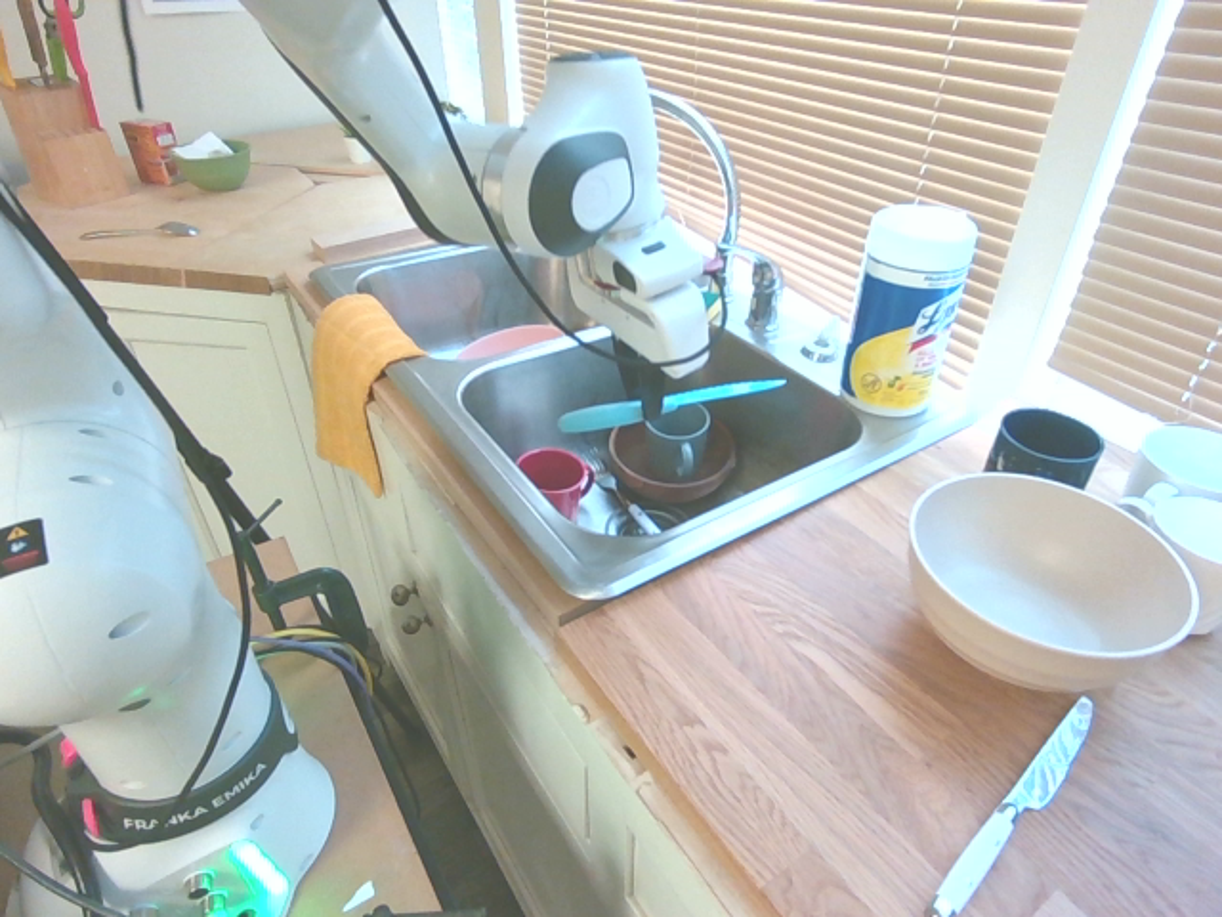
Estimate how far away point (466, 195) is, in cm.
55.6
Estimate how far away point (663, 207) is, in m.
0.637
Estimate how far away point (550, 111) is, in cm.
53.9
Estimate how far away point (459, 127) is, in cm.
57.3
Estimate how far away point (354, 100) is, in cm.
50.1
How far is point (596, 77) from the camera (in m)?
0.548
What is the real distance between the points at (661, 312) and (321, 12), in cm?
32.4
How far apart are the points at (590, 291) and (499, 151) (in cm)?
21.7
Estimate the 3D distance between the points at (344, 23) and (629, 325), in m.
0.357
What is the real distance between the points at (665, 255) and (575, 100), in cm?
13.9
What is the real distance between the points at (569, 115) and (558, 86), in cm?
2.9
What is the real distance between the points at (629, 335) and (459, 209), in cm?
20.0
